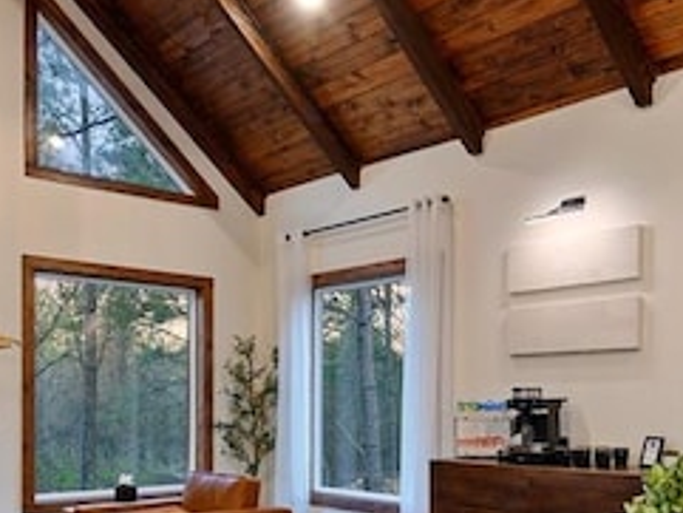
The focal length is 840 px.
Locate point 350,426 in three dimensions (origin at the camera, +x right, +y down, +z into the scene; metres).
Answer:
(0.06, 1.34, 6.47)

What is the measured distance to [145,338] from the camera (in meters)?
6.59

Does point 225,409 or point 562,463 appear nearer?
point 562,463

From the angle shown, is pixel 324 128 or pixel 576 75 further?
pixel 324 128

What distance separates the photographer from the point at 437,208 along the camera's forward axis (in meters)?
5.77

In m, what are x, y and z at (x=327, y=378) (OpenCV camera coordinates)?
(-0.12, 1.00, 6.70)

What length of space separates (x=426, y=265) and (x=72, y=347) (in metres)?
2.66

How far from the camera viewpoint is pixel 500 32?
5140 mm

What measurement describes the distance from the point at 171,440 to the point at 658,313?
3848 mm

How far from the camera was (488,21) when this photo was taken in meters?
5.12

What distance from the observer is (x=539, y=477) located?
434 centimetres

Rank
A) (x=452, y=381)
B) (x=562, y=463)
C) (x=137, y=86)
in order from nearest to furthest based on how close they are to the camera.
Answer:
(x=562, y=463) → (x=452, y=381) → (x=137, y=86)

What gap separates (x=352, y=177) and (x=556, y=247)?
1.90m

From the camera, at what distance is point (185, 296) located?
6.88 m

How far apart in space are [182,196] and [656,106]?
3.64 metres

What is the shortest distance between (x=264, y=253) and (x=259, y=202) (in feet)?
1.42

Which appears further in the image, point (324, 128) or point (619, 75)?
point (324, 128)

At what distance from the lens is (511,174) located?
5.52m

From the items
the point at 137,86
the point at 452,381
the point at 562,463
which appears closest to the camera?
the point at 562,463

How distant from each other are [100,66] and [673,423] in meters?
4.78

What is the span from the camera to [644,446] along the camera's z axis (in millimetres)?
4453

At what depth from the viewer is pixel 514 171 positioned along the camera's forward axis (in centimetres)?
550

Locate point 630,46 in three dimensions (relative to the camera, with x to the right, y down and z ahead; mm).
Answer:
(1513, -1065, 4684)
